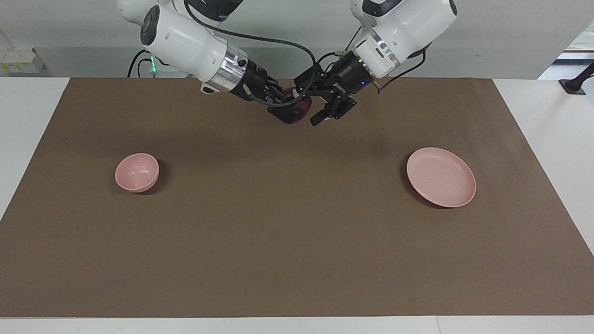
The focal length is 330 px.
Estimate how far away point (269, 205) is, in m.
0.940
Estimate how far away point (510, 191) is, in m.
0.976
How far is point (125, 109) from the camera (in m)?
1.143
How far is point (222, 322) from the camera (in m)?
0.770
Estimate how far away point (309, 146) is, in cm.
106.5
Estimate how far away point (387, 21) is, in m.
0.590
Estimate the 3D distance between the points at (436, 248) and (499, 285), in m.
0.159
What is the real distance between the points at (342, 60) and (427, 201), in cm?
55.1
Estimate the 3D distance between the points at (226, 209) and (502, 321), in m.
0.719
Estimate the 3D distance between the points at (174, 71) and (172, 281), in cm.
83.0
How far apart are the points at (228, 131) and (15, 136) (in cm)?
68.3
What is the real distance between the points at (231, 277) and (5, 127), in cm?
89.2
